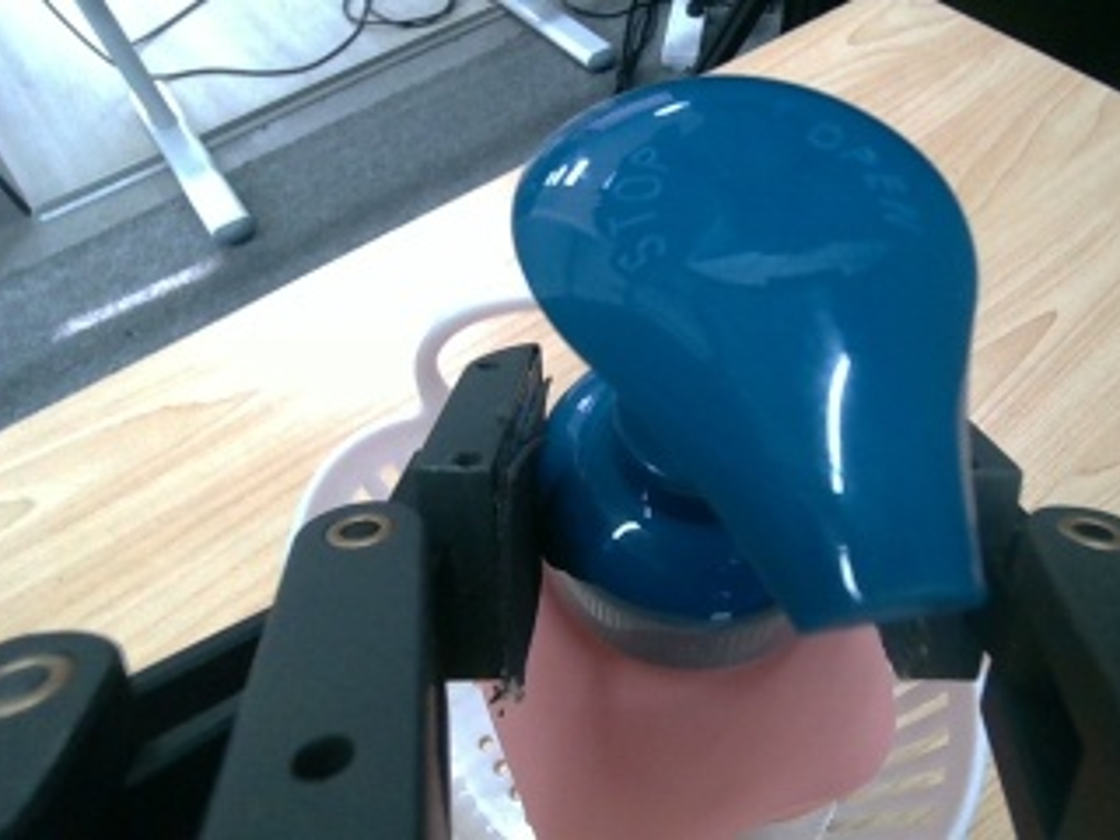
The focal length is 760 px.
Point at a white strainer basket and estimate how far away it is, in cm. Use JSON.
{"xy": [918, 799], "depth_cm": 14.1}
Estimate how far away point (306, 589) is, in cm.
6.6
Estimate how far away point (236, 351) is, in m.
0.310
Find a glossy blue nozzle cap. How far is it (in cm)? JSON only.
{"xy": [743, 236], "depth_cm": 6.3}
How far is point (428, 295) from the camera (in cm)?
32.2
